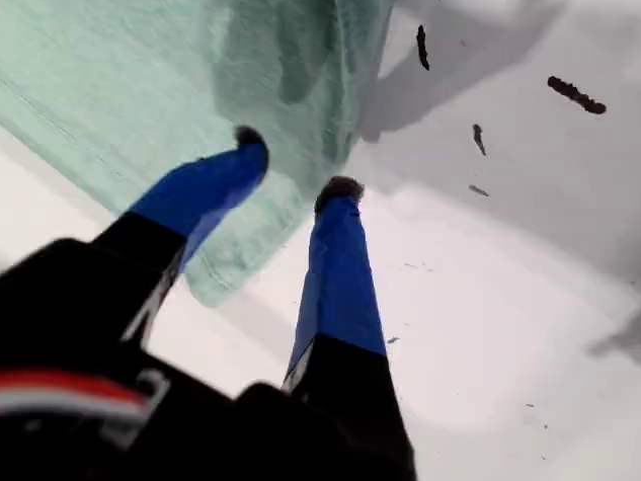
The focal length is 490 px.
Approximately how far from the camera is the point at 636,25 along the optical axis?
0.123 meters

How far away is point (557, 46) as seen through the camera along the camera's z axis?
5.23 inches

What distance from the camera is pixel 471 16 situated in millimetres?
137

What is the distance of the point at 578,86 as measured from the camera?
0.136 metres
